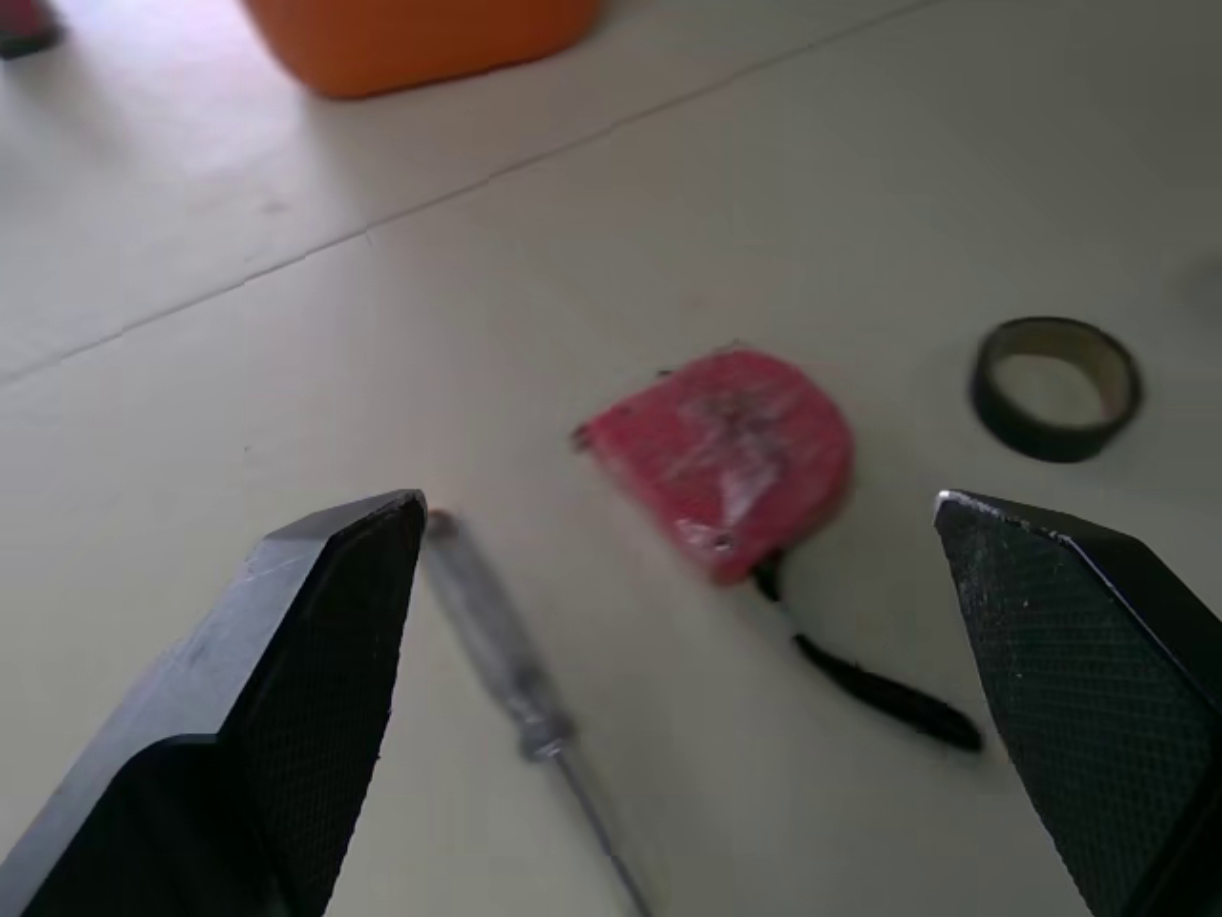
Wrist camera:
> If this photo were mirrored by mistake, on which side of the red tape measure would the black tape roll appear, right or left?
left
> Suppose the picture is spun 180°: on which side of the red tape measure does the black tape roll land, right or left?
left
